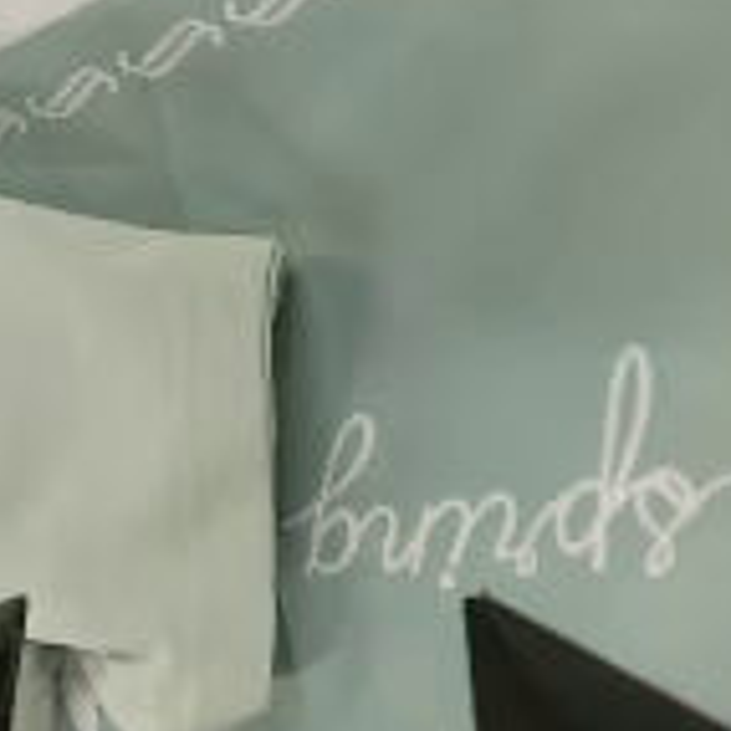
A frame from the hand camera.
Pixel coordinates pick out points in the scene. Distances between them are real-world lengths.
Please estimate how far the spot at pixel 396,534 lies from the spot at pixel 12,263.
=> Approx. 0.127m
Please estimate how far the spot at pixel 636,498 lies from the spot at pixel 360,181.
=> Approx. 0.090m
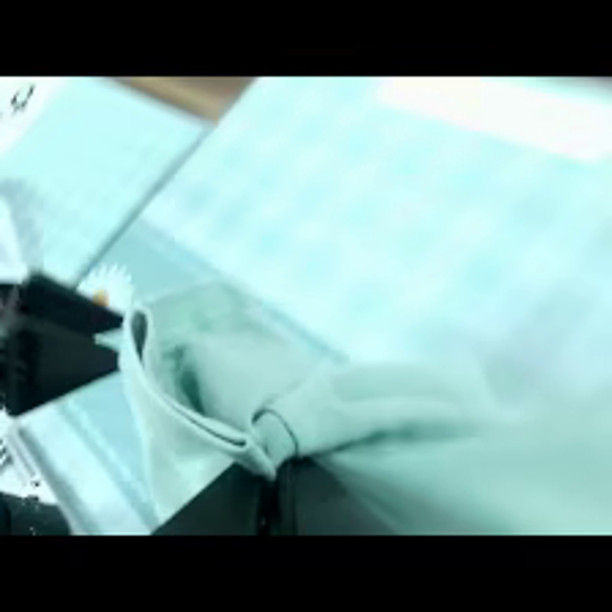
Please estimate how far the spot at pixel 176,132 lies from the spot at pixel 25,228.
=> Approx. 0.290m
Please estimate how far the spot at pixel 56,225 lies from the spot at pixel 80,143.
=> Approx. 0.173m
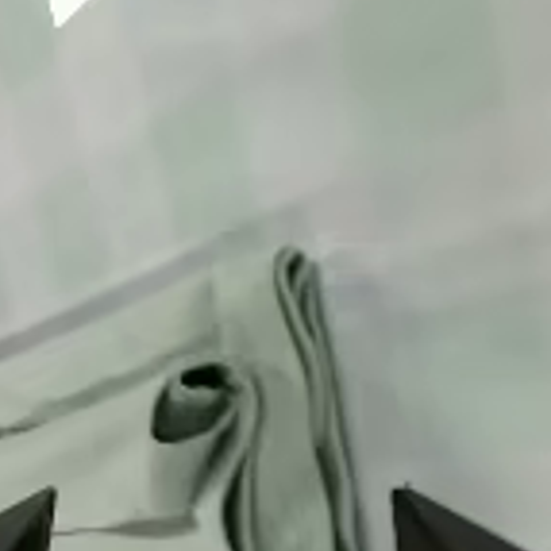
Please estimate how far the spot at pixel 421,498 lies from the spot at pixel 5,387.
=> Approx. 0.233m
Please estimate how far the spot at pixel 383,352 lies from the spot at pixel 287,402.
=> Approx. 0.035m
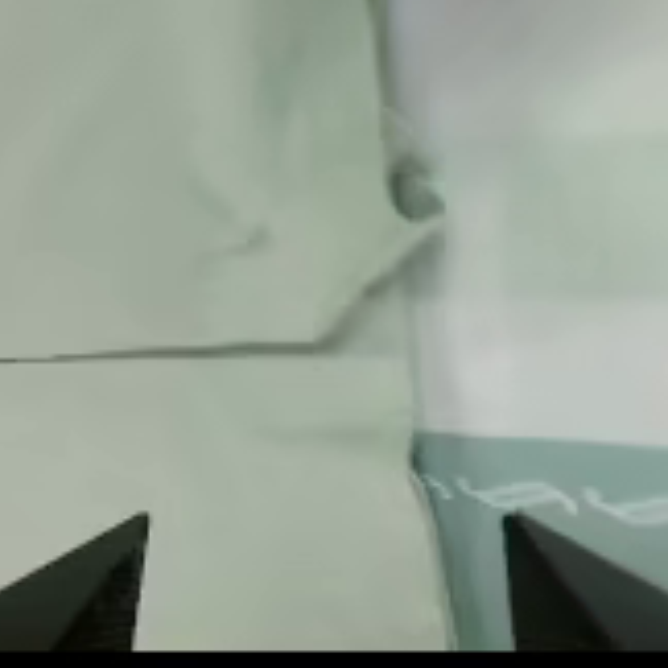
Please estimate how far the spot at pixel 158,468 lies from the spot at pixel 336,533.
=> Approx. 0.071m
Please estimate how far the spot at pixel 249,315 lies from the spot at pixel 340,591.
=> Approx. 0.107m
